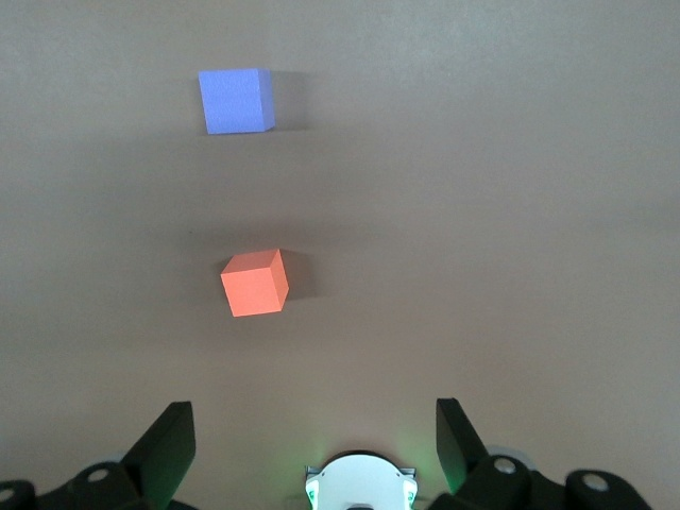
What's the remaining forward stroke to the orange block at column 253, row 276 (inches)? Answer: I'd say 12.9 inches.
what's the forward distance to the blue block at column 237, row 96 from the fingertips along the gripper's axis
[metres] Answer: The blue block at column 237, row 96 is 0.267 metres ahead.
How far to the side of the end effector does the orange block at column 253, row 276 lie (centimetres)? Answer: For the orange block at column 253, row 276: 9.2 centimetres left.
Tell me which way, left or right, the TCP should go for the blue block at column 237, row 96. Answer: Hmm, left.
